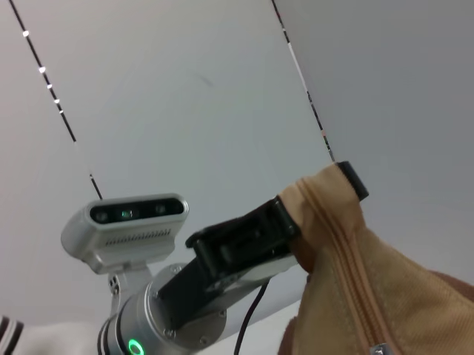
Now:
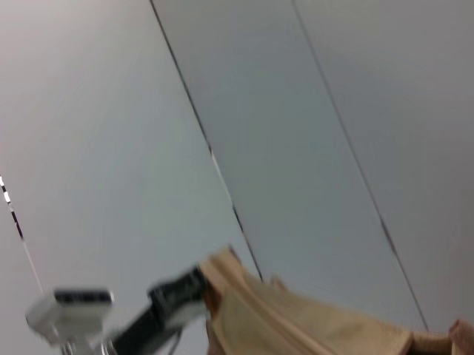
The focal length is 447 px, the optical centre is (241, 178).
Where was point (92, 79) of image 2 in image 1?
out of view
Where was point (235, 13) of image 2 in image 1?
out of view
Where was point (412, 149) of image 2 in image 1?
out of view
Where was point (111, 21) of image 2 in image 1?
out of view
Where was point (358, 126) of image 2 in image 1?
out of view
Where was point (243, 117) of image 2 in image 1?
out of view
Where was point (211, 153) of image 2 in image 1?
[288, 41]
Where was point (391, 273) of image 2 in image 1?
out of view
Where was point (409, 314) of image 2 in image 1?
out of view
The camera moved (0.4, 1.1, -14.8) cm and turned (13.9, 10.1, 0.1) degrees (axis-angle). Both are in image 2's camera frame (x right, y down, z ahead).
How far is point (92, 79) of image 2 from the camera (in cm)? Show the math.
Same point in image 1: out of view, so can't triangulate
Depth by eye ≈ 88.4 cm
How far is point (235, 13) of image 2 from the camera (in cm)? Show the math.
Same point in image 1: out of view, so can't triangulate
Depth by eye ≈ 77.0 cm
